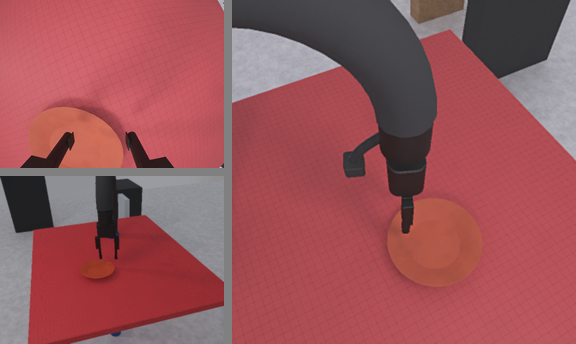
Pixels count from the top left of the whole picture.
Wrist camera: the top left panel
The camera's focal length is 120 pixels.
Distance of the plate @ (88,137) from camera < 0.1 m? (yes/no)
no
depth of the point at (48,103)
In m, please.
approx. 0.167 m
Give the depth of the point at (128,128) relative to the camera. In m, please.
approx. 0.177 m
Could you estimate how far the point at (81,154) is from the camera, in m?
approx. 0.169 m
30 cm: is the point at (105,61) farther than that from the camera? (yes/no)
no
